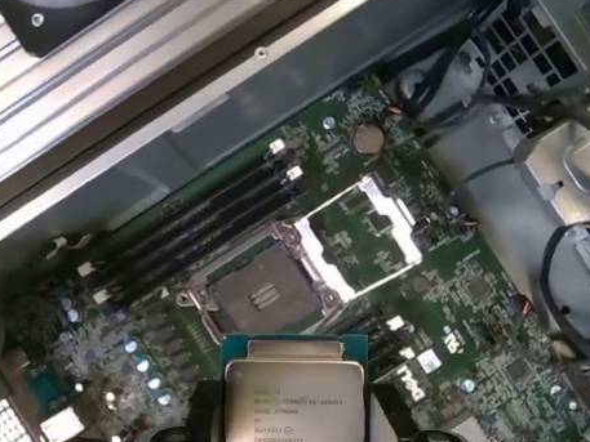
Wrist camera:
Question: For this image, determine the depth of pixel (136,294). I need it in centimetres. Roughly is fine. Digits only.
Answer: 33

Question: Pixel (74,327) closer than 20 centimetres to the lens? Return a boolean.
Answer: false

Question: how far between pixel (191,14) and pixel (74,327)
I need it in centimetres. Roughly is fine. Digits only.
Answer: 23

